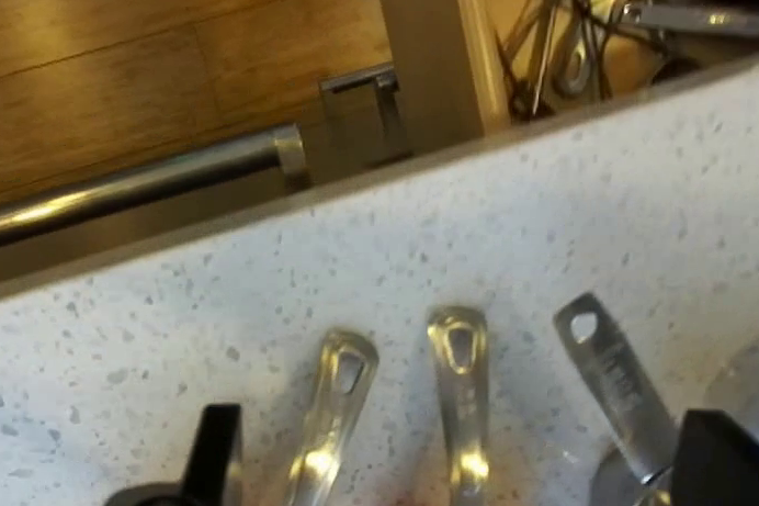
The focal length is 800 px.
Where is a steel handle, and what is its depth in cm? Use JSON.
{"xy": [591, 336], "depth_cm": 25.1}
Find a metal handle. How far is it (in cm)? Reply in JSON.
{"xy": [455, 323], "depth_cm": 26.9}
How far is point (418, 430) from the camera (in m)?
0.28
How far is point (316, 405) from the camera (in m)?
0.27
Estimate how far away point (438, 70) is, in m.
0.35
